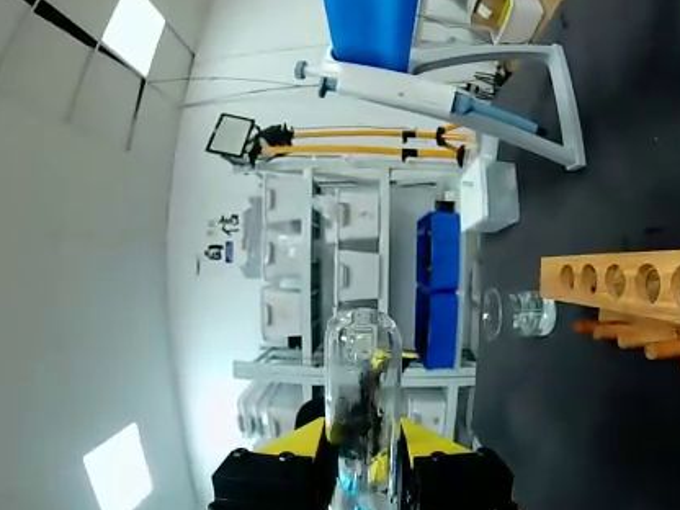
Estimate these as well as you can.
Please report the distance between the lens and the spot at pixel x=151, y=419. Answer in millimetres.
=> The spot at pixel x=151, y=419 sits about 2128 millimetres away.
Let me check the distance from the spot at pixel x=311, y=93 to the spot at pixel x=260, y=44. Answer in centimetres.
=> Roughly 77.3 centimetres in a straight line.
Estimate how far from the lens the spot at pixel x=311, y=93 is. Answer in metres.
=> I'd say 2.476 metres.
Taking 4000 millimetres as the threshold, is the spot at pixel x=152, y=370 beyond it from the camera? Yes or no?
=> no
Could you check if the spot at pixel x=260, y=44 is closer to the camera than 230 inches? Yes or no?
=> yes
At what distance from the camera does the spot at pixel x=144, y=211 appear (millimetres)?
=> It's about 2241 millimetres away.
